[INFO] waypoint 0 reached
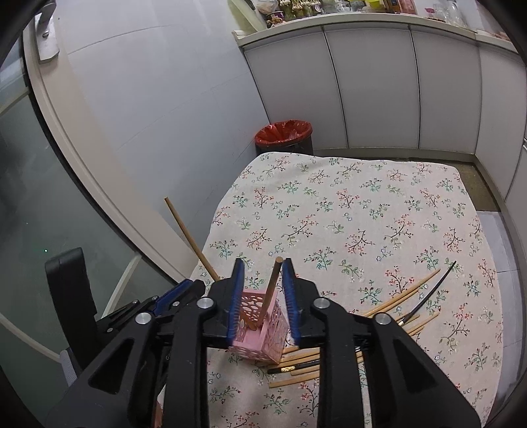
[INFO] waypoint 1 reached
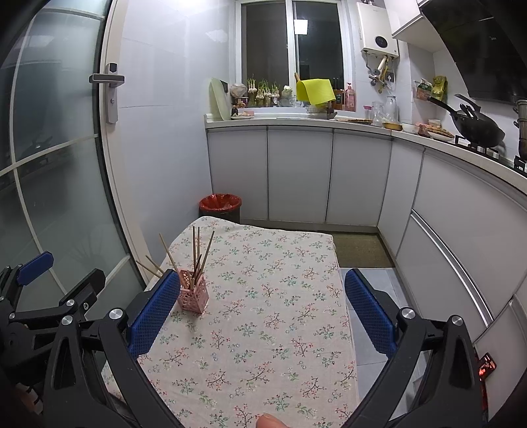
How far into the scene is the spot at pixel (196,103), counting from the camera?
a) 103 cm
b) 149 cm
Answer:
a
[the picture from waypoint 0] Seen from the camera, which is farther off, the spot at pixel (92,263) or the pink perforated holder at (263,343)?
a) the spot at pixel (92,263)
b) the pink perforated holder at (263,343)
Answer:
a
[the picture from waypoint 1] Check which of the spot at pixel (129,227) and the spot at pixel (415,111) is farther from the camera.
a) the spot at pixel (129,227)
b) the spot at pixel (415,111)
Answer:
b
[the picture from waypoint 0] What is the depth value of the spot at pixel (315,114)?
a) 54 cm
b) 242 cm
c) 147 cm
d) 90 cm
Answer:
d
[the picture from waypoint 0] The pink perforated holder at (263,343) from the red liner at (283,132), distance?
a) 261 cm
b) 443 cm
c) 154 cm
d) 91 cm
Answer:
d
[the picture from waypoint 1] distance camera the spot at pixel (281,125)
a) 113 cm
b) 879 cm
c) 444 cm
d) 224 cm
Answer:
a
